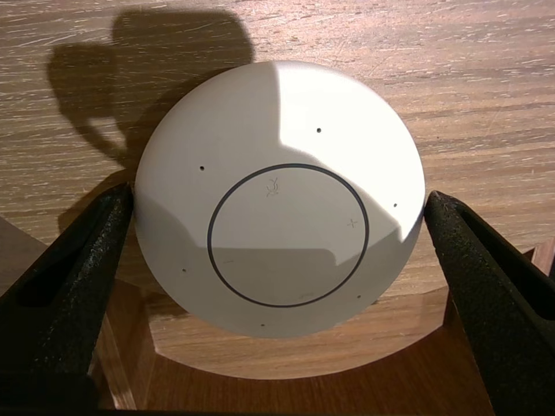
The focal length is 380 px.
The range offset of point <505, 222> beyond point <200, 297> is 43 millimeters.
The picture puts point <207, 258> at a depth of 114 millimeters.
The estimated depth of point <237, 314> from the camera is 122 millimeters.
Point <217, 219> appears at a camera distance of 109 millimeters.
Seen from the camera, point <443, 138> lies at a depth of 147 millimeters.
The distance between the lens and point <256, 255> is 113 millimeters.
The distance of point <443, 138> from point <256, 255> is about 87 millimeters.
